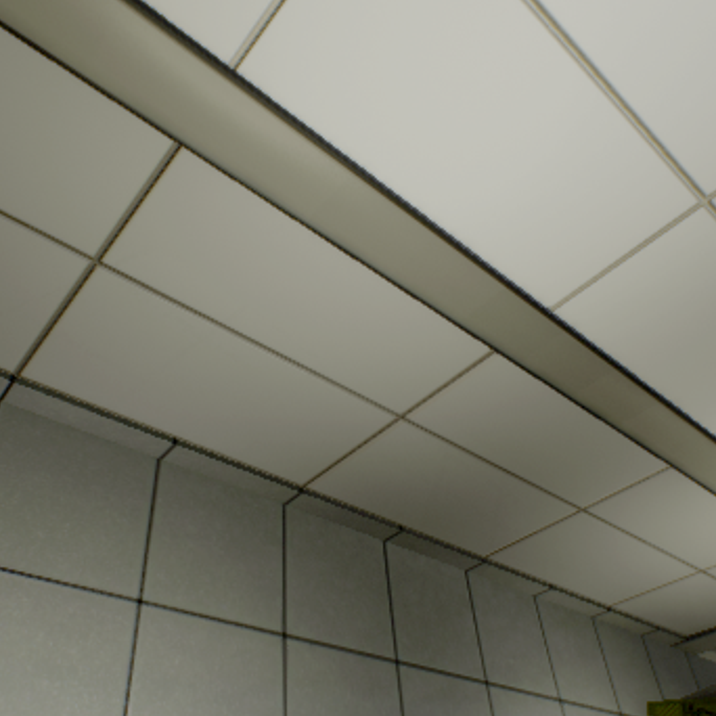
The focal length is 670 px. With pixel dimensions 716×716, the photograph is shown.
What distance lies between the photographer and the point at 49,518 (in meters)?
1.77

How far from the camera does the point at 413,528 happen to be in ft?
8.66

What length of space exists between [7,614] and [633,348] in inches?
70.8

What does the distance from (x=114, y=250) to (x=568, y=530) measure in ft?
6.89

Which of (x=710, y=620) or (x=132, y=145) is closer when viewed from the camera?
(x=132, y=145)

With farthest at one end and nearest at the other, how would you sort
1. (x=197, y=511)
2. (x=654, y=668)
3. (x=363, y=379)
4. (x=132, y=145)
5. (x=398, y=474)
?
(x=654, y=668) → (x=398, y=474) → (x=197, y=511) → (x=363, y=379) → (x=132, y=145)

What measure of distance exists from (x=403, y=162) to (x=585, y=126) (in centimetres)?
38

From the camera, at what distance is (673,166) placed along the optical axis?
1512mm

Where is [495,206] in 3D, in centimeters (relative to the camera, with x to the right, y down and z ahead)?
(31, -34, 155)

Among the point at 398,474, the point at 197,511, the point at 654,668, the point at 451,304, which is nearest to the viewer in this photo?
the point at 451,304

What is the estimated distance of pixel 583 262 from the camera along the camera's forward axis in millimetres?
1693

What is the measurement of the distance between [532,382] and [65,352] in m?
1.33

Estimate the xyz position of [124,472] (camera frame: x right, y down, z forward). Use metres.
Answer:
(-0.72, 0.36, 2.01)

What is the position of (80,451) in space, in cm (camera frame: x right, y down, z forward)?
(-82, 28, 195)

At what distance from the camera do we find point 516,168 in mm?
1485

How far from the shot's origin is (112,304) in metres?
1.67

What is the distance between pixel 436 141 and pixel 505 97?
0.15 meters

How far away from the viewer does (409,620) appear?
2493 millimetres

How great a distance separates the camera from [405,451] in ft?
7.34

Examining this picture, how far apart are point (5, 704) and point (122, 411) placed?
825mm

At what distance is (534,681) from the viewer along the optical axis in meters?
2.81

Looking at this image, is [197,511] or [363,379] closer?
[363,379]

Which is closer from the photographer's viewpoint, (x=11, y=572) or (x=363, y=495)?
(x=11, y=572)
